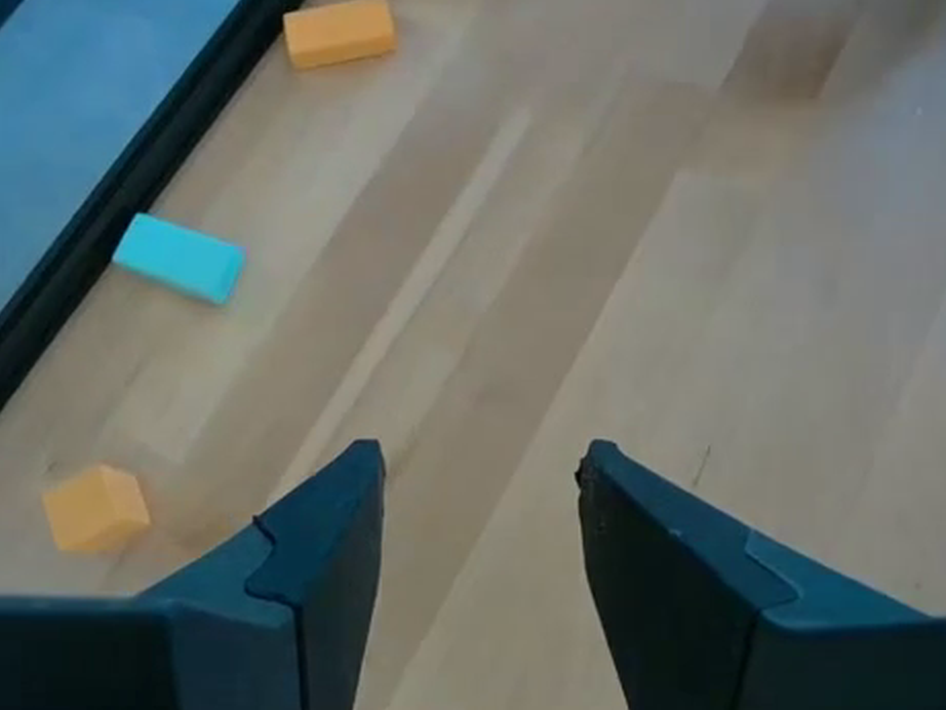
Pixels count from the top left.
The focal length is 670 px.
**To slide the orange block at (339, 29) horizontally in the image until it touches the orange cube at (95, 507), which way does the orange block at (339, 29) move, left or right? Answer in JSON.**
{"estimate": "left"}

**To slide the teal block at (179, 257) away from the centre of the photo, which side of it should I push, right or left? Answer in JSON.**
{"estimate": "right"}

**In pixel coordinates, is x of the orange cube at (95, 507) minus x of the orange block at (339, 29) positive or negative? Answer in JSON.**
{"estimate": "negative"}

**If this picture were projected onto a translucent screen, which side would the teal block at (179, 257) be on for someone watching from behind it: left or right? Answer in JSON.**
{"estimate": "right"}

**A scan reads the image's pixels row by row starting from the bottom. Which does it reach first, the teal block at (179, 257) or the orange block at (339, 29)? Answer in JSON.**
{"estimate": "the teal block"}

